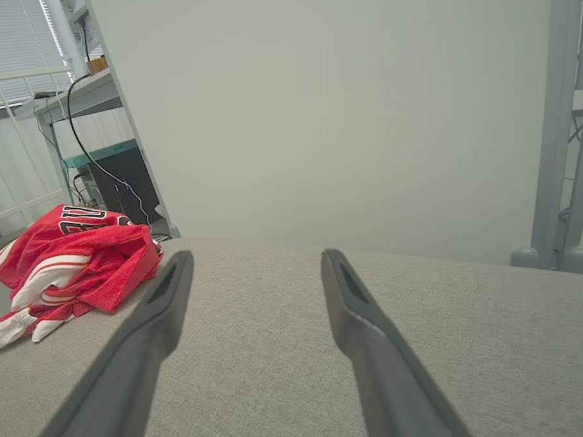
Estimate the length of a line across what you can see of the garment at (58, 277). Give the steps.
Actual size ≈ 13.6 cm
Edge pixels: (37, 221), (74, 317)
Size in the image = √((74 - 37)² + (317 - 221)²) = 103 px
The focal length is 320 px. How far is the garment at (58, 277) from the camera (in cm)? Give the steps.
Distance = focal length · actual size / size in the image = 320 · 13.6 / 103 = 42.3 cm
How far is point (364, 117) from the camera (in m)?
0.572
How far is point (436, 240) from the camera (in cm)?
59.2
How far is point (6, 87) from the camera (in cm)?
197.0
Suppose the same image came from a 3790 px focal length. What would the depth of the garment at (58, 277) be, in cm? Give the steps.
Distance = focal length · actual size / size in the image = 3790 · 13.6 / 103 = 500.4 cm
